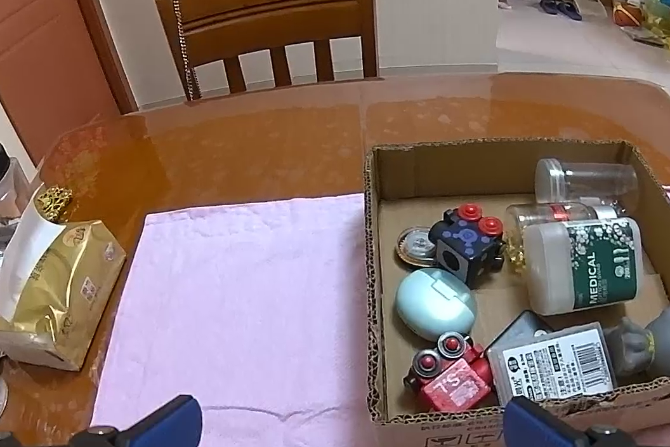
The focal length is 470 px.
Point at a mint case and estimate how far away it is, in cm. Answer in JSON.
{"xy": [432, 303], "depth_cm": 32.3}
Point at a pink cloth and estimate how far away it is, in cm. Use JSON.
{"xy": [245, 306], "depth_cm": 38.6}
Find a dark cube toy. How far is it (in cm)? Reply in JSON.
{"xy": [467, 243], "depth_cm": 33.5}
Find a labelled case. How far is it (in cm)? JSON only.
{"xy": [556, 367], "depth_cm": 28.4}
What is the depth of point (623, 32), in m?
2.523
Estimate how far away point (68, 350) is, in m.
0.345
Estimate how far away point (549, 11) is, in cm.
272.8
